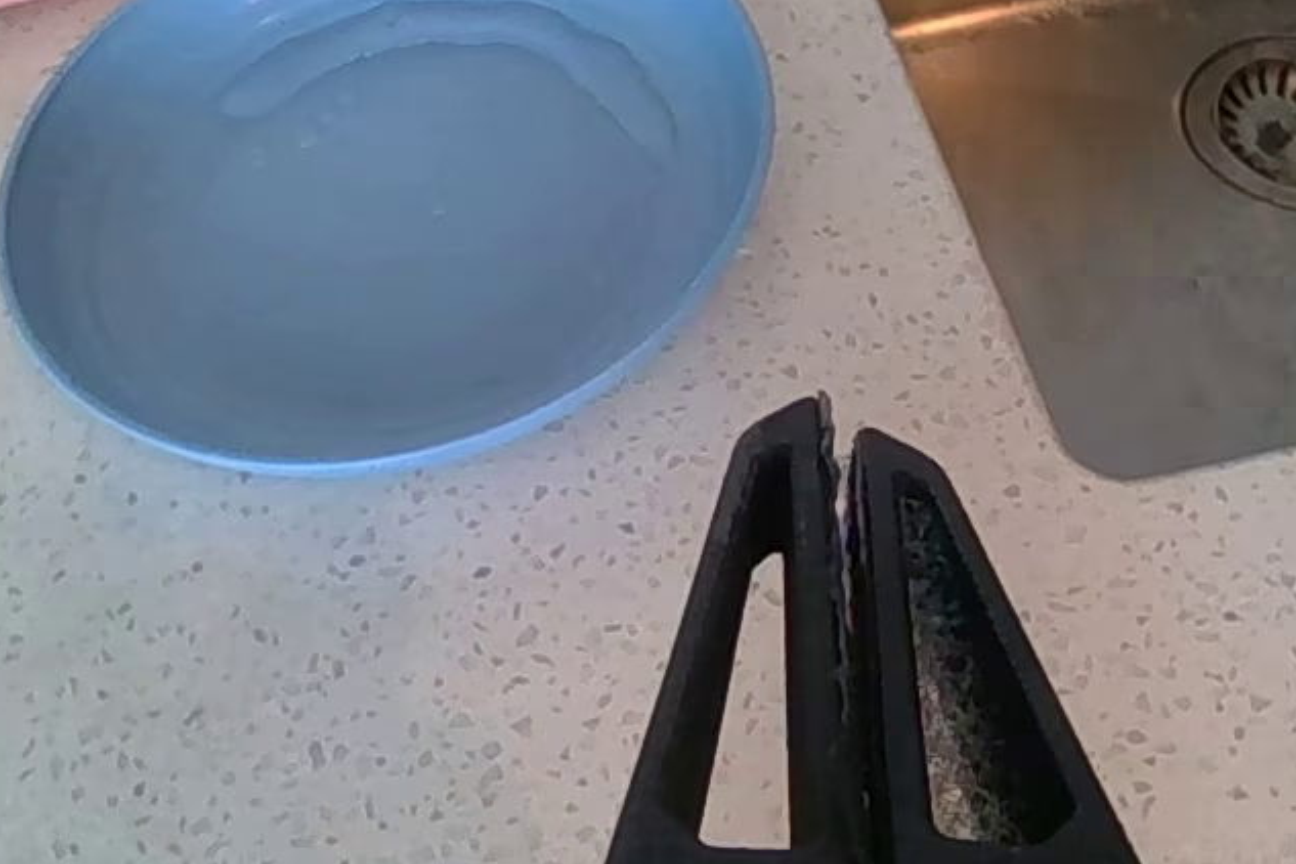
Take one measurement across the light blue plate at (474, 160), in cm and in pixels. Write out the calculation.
Real span ≈ 19.9 cm
Edges: (0, 266), (769, 95)
Span in pixels = √((769 - 0)² + (266 - 95)²) = 788 px
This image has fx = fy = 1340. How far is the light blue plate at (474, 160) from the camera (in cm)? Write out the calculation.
Distance = focal length × real span / span in pixels = 1340 × 19.9 / 788 = 33.8 cm
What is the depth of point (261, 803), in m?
0.286
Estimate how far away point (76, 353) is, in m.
0.324
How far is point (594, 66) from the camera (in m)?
0.385
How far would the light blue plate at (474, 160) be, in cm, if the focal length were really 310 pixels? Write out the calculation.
Distance = focal length × real span / span in pixels = 310 × 19.9 / 788 = 7.8 cm
